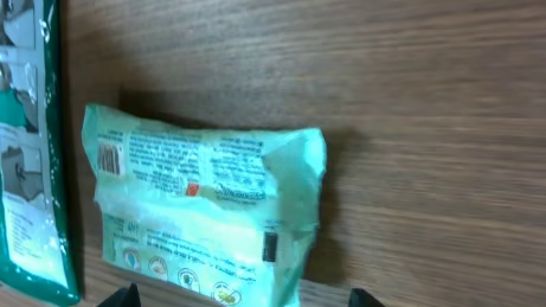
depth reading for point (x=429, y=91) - 12.9 cm.
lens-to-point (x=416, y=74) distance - 13.0 cm.
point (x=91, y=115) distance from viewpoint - 18.3 cm.
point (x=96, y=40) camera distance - 19.7 cm.
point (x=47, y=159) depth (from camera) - 21.6 cm.
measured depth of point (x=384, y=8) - 13.1 cm.
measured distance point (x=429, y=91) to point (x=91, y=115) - 15.0 cm.
